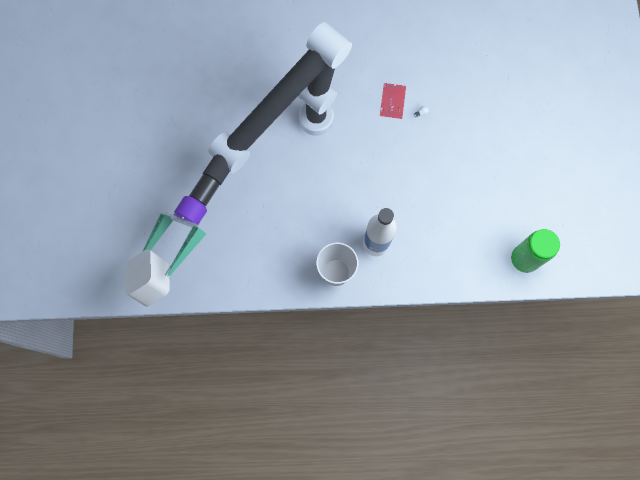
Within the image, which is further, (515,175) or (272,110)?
(515,175)

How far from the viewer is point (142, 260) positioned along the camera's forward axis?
1.50m

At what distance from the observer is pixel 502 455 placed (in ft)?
7.59

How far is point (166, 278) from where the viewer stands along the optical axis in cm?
149.9

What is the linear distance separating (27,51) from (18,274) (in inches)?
21.53

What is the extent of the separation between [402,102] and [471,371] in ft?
3.42

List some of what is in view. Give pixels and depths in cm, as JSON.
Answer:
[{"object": "card", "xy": [393, 100], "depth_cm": 172.6}, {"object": "cup", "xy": [337, 263], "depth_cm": 162.6}]

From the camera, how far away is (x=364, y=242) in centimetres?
160.5

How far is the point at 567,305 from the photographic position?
2.43 m

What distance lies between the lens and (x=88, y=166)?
1680 mm

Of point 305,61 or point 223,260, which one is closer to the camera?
point 305,61

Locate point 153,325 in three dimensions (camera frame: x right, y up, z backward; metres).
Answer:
(-0.550, -0.283, -2.405)

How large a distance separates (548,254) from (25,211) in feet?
3.78

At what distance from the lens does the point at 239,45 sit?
1.76 meters

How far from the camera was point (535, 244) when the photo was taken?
4.893 feet

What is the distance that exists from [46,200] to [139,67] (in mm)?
384

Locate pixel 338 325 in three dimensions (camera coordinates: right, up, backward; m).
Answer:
(0.061, -0.283, -2.410)

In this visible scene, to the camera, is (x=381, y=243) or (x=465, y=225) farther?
(x=465, y=225)
